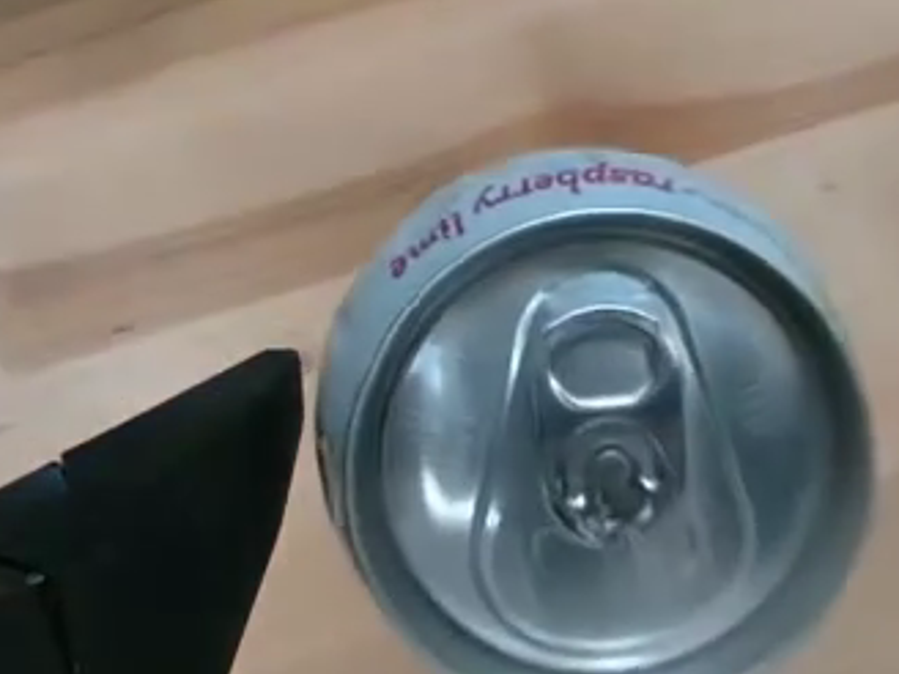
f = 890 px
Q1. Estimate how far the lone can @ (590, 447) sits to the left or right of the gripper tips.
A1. 0.1 centimetres left

